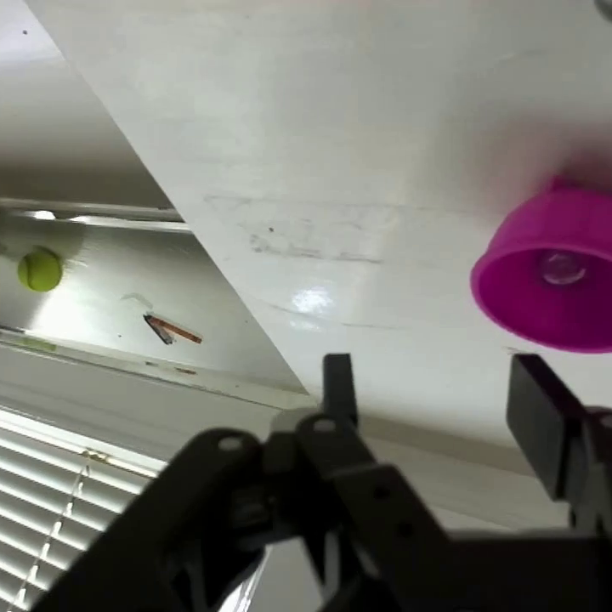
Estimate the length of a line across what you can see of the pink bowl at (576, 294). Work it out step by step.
Actual size ≈ 5.8 cm
Edge pixels: (558, 349), (595, 184)
Apparent size = √((595 - 558)² + (349 - 184)²) = 169 px
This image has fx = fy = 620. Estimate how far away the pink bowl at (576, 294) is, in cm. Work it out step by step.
Depth = focal length × actual size / apparent size = 620 × 5.8 / 169 = 21.3 cm
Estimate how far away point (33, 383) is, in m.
0.581
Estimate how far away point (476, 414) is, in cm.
37.1
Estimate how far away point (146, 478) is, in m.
0.516
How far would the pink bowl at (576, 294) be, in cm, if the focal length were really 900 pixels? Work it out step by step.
Depth = focal length × actual size / apparent size = 900 × 5.8 / 169 = 30.9 cm
